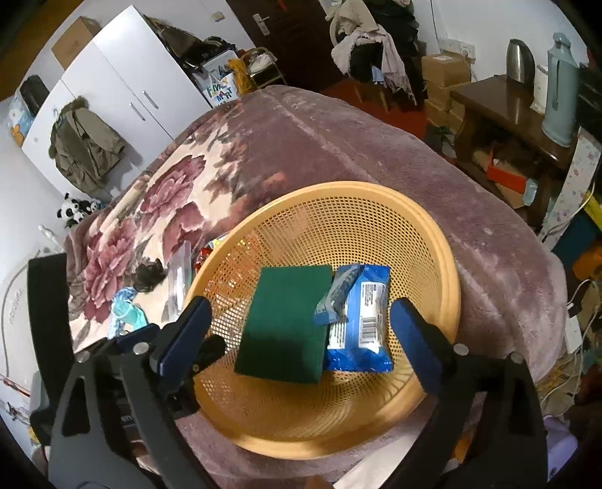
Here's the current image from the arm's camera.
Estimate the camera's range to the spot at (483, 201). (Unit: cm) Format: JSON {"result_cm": 27.0}
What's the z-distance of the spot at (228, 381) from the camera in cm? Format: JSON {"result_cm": 20.8}
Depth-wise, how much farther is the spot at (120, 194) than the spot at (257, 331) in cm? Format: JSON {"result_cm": 74.5}
